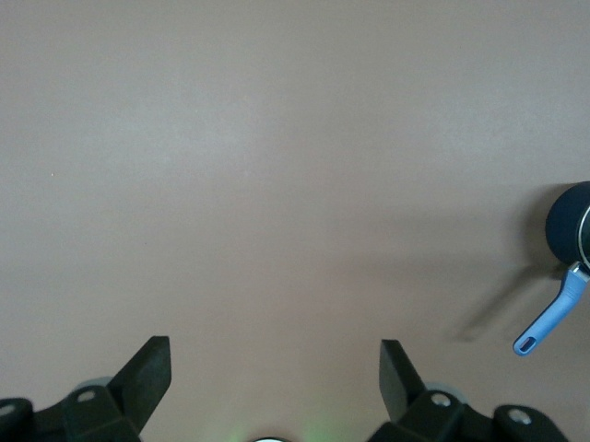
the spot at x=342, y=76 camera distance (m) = 0.608
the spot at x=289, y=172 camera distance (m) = 0.633
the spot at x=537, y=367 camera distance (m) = 0.677
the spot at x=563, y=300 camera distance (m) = 0.562
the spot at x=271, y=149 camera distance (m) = 0.627
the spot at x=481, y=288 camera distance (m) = 0.657
